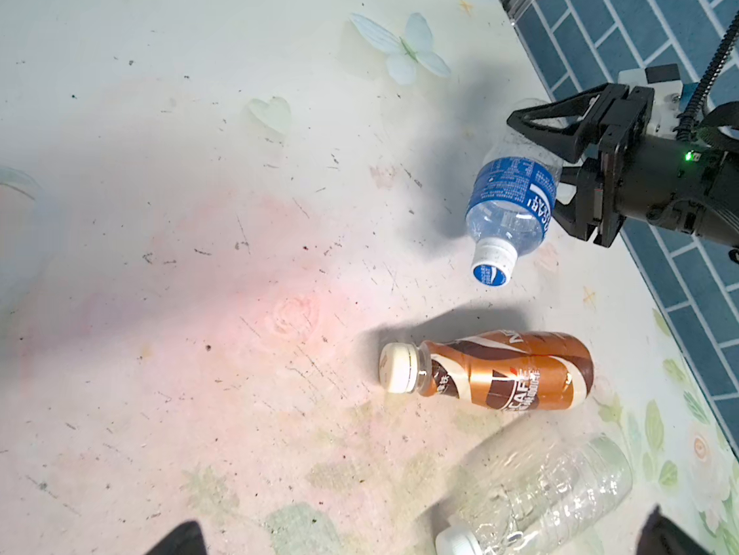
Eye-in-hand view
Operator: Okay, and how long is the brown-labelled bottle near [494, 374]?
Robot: That's around 16.9 centimetres.
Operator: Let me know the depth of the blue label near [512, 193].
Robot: 32.4 centimetres.
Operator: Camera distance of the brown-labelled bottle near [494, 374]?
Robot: I'd estimate 31.8 centimetres.
